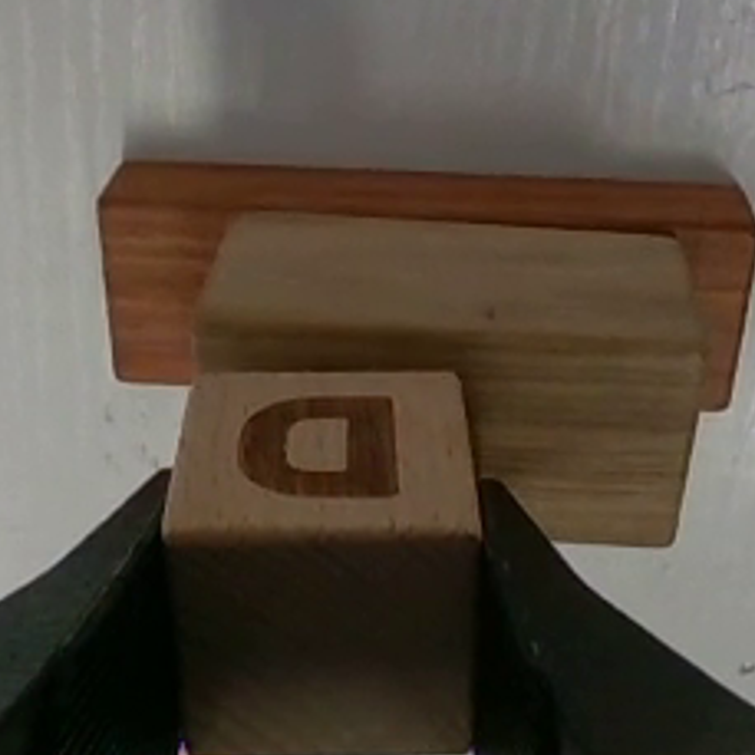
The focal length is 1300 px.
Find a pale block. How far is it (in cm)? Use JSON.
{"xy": [318, 525], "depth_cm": 12.2}
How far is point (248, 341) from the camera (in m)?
0.151
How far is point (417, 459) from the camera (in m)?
0.130
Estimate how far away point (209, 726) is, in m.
0.132
